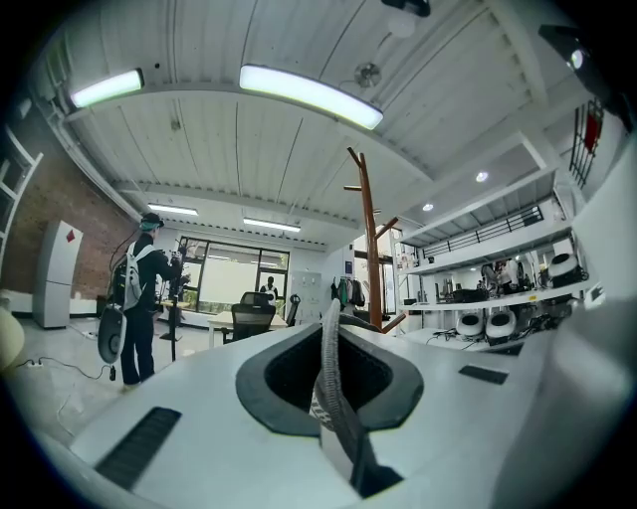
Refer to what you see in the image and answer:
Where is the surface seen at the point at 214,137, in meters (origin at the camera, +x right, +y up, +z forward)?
(-1.283, 1.421, 1.303)

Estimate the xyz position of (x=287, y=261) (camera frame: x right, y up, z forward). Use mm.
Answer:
(-1043, -217, 4568)

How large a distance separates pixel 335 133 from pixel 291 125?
49.4 centimetres

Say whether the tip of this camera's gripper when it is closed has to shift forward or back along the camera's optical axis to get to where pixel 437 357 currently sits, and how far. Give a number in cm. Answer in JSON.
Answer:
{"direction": "back", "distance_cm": 5.4}

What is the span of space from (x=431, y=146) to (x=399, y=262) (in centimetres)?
153.0

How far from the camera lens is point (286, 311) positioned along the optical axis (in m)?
4.107

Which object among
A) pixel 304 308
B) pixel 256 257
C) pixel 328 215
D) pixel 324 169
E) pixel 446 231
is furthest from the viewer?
pixel 256 257

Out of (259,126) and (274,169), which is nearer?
(259,126)

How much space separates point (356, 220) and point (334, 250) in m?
1.446

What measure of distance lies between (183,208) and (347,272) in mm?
4656

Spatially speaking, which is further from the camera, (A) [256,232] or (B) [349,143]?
(A) [256,232]

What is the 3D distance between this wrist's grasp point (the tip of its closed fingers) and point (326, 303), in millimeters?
4398

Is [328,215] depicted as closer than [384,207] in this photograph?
No

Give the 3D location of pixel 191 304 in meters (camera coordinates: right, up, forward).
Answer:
(-3.558, -1.375, 3.265)

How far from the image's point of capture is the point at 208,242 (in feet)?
12.476

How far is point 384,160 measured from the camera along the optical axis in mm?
1680

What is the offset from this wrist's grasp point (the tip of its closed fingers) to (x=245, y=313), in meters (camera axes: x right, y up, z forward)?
(-0.826, -0.585, 1.355)

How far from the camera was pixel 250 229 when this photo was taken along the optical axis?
387.2 cm

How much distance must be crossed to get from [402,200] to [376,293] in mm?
2484

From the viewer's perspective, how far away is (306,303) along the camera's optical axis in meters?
3.846

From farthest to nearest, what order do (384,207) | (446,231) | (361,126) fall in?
(384,207), (446,231), (361,126)

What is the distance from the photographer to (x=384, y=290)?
550.4cm

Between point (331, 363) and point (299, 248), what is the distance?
4.501 meters

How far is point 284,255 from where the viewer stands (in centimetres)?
459.4

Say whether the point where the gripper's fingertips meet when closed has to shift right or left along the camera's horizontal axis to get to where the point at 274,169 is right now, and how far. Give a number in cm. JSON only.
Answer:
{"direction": "left", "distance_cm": 67.2}

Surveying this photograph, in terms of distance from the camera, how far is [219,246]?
153.92 inches

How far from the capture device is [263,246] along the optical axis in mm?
4389
